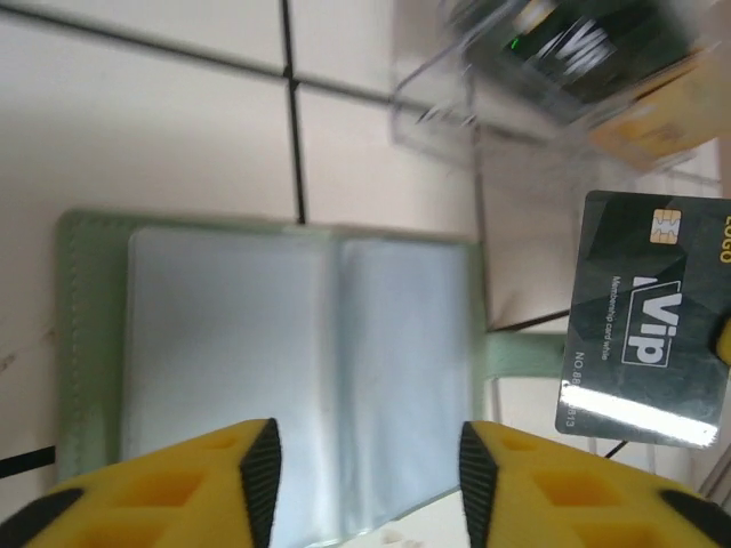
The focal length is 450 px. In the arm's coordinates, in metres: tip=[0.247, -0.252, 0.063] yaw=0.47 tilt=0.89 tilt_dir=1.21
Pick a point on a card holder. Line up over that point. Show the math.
Card holder: pixel (275, 355)
Where the gripper would land: (265, 410)
Gap right in the image ≈ 0.002 m
Gap up in the image ≈ 0.016 m
Image right, in the arm's axes = (cos(yaw), sin(yaw)) = (cos(0.47), sin(0.47)) = (0.892, 0.453)
Image up, in the arm's axes = (-sin(yaw), cos(yaw)) = (-0.453, 0.892)
Move = gap right * image right + gap up * image up = 0.002 * (0.892, 0.453) + 0.016 * (-0.453, 0.892) = (-0.005, 0.015) m
New position = tip + move = (0.247, -0.252) + (-0.005, 0.015) = (0.242, -0.237) m
Length of the move = sqrt((-0.005)^2 + 0.015^2) = 0.016 m
Lined up to begin with (within 0.02 m)? 0.016 < 0.02, so yes
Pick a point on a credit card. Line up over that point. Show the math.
Credit card: pixel (647, 330)
Where the gripper would land: (265, 410)
Gap right in the image ≈ 0.109 m
Gap up in the image ≈ 0.022 m
Image right, in the arm's axes = (cos(yaw), sin(yaw)) = (cos(0.47), sin(0.47)) = (0.892, 0.453)
Image up, in the arm's axes = (-sin(yaw), cos(yaw)) = (-0.453, 0.892)
Move = gap right * image right + gap up * image up = 0.109 * (0.892, 0.453) + 0.022 * (-0.453, 0.892) = (0.087, 0.069) m
New position = tip + move = (0.247, -0.252) + (0.087, 0.069) = (0.334, -0.183) m
Length of the move = sqrt(0.087^2 + 0.069^2) = 0.111 m
Lined up to begin with (within 0.02 m)? 0.111 >= 0.02, so no
